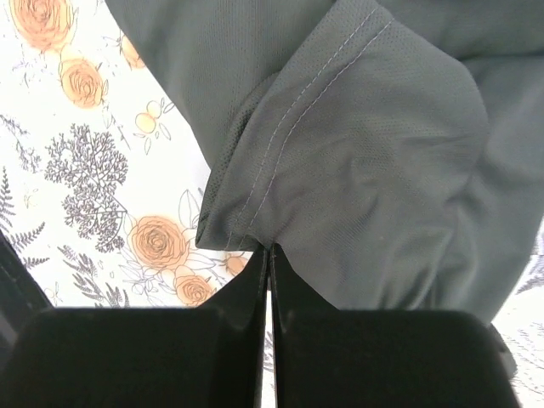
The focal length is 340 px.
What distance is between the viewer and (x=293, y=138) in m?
0.146

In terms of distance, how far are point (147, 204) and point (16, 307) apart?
15.1 centimetres

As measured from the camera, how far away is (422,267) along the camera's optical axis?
0.191 meters

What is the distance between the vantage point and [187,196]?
0.207m

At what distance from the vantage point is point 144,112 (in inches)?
7.59

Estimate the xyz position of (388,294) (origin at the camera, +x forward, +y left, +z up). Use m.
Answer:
(0.198, -0.069, -0.052)

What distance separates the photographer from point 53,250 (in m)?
0.234

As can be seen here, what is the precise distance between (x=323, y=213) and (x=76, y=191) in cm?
16.1

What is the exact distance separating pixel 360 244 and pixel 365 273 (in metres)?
0.020

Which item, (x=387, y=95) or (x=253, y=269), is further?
(x=387, y=95)

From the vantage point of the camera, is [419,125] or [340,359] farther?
[419,125]

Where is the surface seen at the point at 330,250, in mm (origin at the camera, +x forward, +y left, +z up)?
(181, -31, -23)

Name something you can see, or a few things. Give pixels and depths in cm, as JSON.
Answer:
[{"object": "stitched hem", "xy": [280, 145], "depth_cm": 14.6}]

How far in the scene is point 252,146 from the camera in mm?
141

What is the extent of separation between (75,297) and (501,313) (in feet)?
0.957

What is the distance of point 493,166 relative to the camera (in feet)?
0.552

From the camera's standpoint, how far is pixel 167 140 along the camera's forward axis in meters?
0.196
